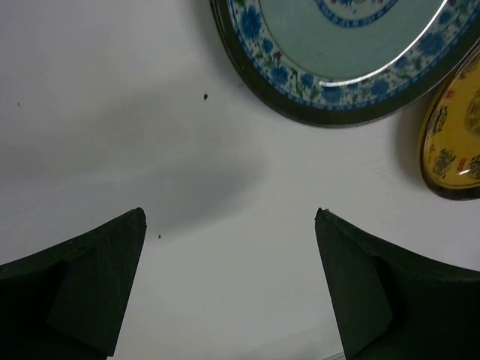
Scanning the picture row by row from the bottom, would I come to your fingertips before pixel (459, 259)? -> No.
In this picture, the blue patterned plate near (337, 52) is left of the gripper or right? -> To line up with the blue patterned plate near (337, 52), the gripper must shift right.
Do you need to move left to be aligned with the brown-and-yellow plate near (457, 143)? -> No.
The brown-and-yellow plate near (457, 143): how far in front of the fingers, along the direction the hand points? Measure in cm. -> The approach-axis offset between the TCP and the brown-and-yellow plate near (457, 143) is 7.6 centimetres.
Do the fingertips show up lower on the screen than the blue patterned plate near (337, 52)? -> Yes.
